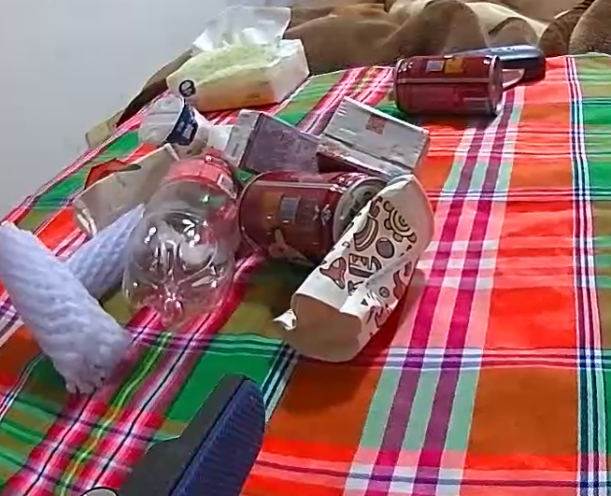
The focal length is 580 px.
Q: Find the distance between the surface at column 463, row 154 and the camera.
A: 39.3cm
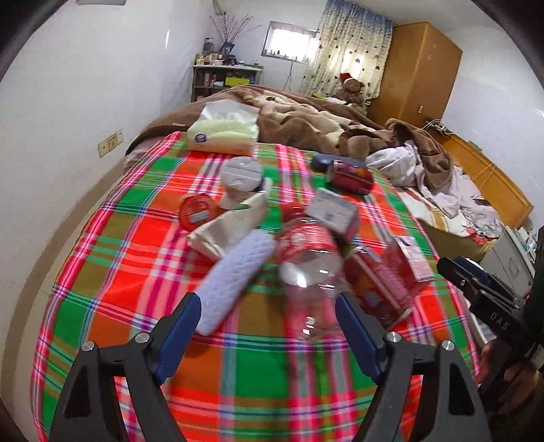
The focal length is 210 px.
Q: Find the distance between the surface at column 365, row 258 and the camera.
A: 19.0cm
